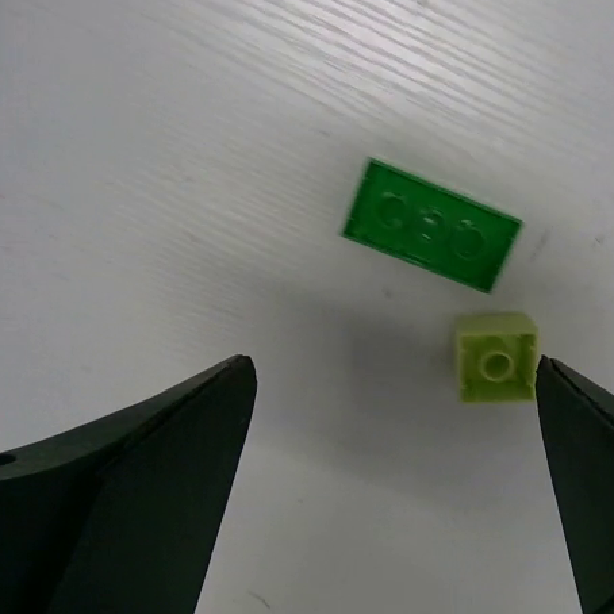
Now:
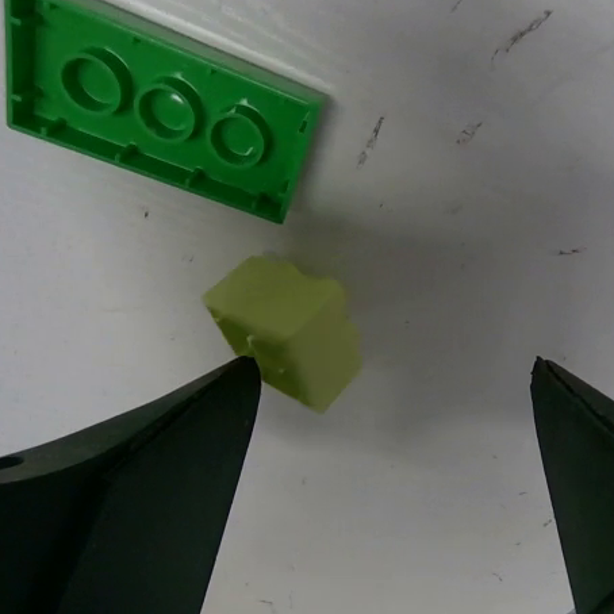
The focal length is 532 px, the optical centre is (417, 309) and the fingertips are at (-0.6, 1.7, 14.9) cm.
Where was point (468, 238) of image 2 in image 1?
[597, 307]
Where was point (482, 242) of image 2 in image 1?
[605, 310]
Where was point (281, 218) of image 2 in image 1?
[488, 290]
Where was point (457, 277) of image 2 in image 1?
[589, 334]
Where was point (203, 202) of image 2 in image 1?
[442, 279]
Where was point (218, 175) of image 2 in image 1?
[450, 265]
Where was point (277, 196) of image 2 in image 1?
[484, 276]
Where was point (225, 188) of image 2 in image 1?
[454, 273]
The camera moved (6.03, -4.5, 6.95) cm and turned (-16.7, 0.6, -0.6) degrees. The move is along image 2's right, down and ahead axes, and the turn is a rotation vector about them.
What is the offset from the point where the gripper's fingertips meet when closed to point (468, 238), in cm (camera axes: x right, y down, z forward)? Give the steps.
Match in image 1: (597, 307)
Lens distortion: small
Without the rotation = (597, 307) rotated by (16.7, -0.6, 0.6) degrees = (599, 150)
Parallax in x = 599 − 468 = 131 px
Pixels from centre = 599 − 417 = 182 px
Depth = (focal length × move right − pixels from centre × move ahead) / parallax = (532 × 6.03 − 182 × 6.95) / 131 = (3207.96 − 1264.9) / 131 = 1943.06 / 131 = 14.8 cm
Right of the camera = (x − centre x) × depth / focal length = (468 − 417) × 14.8 / 532 = 1.4 cm
Down from the camera = (y − centre y) × depth / focal length = (238 − 309) × 14.8 / 532 = -2.0 cm
From the fingertips = (right, down, depth) − fingertips = (1.4, -2.0, 14.8) − (-0.6, 1.7, 14.9) = (2.0, -3.7, -0.1) cm
Between the fingers? no
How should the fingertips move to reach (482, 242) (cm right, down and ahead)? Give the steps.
Match in image 1: (605, 310)
Lens distortion: small
Without the rotation = (605, 310) rotated by (16.7, -0.6, 0.6) degrees = (607, 153)
Parallax in x = 607 − 482 = 125 px
Pixels from centre = 607 − 417 = 190 px
Depth = (focal length × move right − pixels from centre × move ahead) / parallax = (532 × 6.03 − 190 × 6.95) / 125 = (3207.96 − 1320.5) / 125 = 1887.46 / 125 = 15.1 cm
Right of the camera = (x − centre x) × depth / focal length = (482 − 417) × 15.1 / 532 = 1.8 cm
Down from the camera = (y − centre y) × depth / focal length = (242 − 309) × 15.1 / 532 = -1.9 cm
From the fingertips = (right, down, depth) − fingertips = (1.8, -1.9, 15.1) − (-0.6, 1.7, 14.9) = (2.4, -3.6, 0.2) cm
Between the fingers? no
